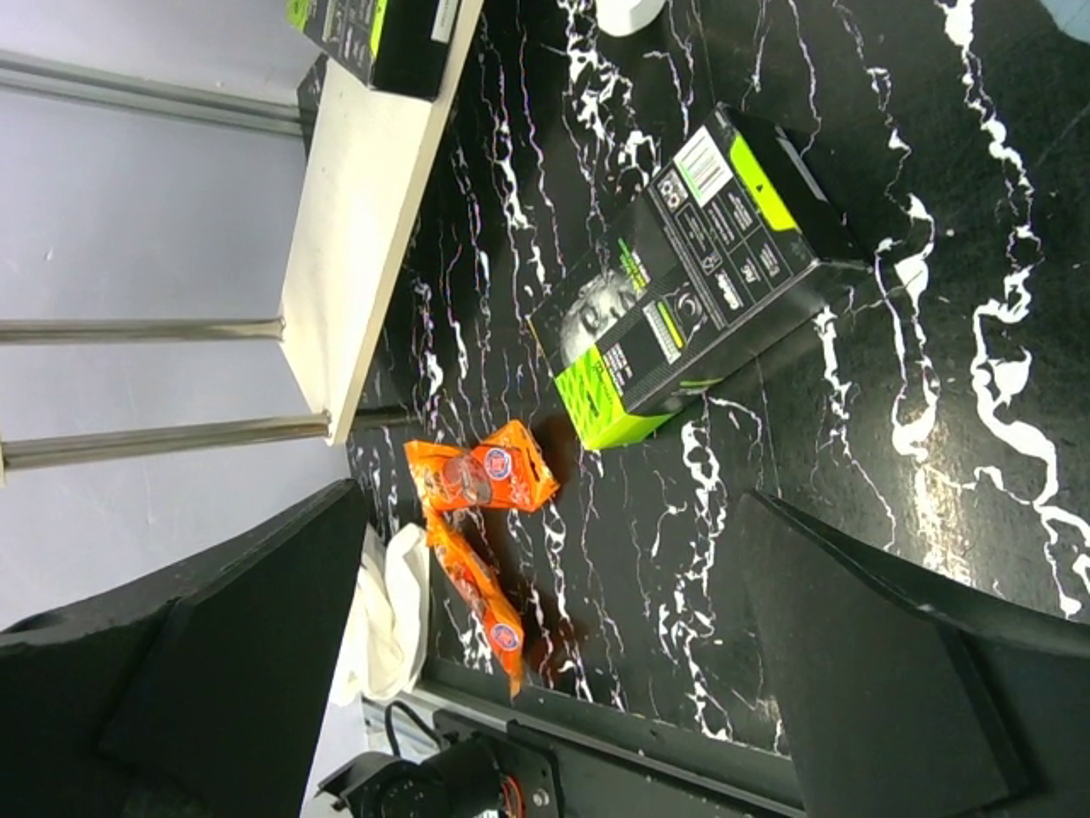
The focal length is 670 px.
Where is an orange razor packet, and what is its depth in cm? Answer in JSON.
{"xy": [474, 580], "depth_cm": 58.5}
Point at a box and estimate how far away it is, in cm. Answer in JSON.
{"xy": [733, 251], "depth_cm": 31.8}
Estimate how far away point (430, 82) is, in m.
0.471
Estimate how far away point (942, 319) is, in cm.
30.1
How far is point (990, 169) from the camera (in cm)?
28.2
